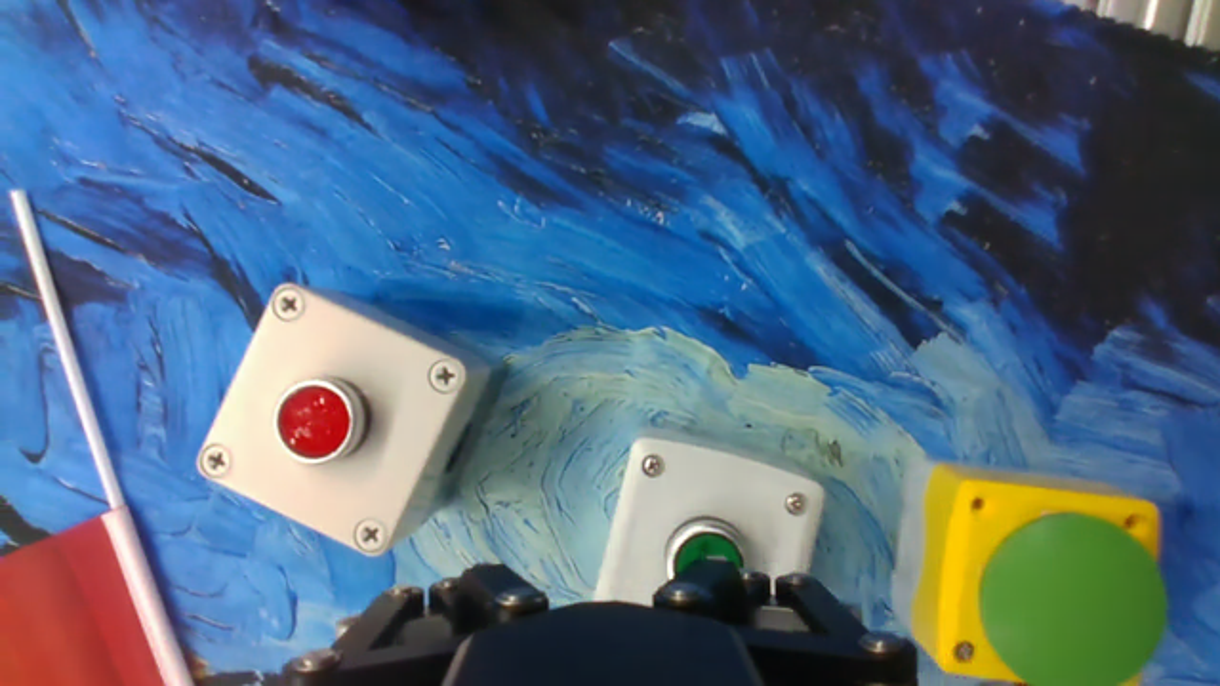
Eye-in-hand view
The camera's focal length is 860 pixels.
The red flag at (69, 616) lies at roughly 0.380 meters from the camera.
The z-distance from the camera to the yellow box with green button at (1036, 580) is 0.285 meters.
